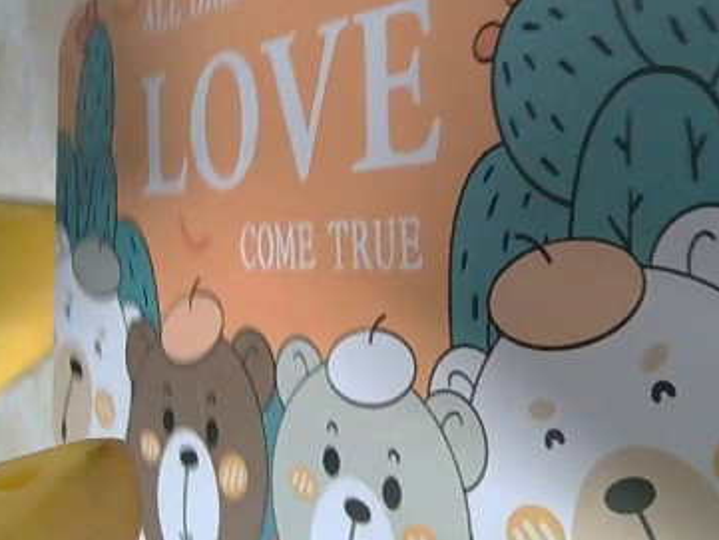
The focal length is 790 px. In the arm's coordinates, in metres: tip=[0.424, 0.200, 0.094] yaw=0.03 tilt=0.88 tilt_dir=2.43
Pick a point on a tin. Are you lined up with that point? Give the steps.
Tin: pixel (431, 136)
Going straight down, the gripper lands at: (501, 468)
Gap right in the picture ≈ -0.011 m
Gap up in the picture ≈ 0.042 m
Picture right, in the arm's axes = (cos(yaw), sin(yaw)) = (cos(0.03), sin(0.03)) = (1.000, 0.030)
Picture up, in the arm's axes = (-sin(yaw), cos(yaw)) = (-0.030, 1.000)
Move = gap right * picture right + gap up * picture up = -0.011 * (1.000, 0.030) + 0.042 * (-0.030, 1.000) = (-0.012, 0.042) m
Goal = tip + move = (0.424, 0.200) + (-0.012, 0.042) = (0.412, 0.242) m
Length of the move = sqrt((-0.012)^2 + 0.042^2) = 0.044 m
Lined up (within 0.02 m)? 0.044 >= 0.02, so no
